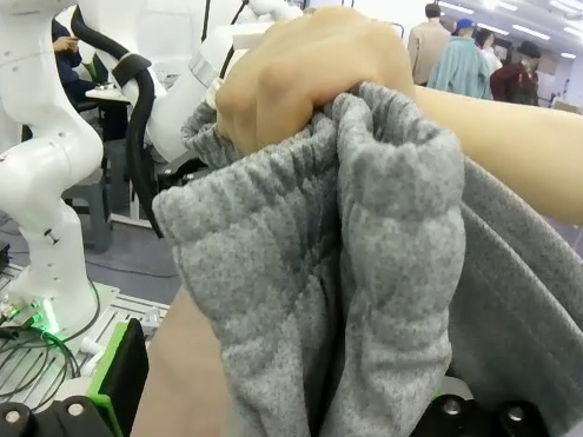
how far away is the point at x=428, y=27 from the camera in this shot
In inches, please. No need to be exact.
150 in

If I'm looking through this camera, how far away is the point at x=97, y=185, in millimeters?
2082 mm

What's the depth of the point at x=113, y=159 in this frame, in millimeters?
2531 mm

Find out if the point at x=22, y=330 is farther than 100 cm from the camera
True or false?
false

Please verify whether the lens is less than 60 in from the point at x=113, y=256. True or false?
false

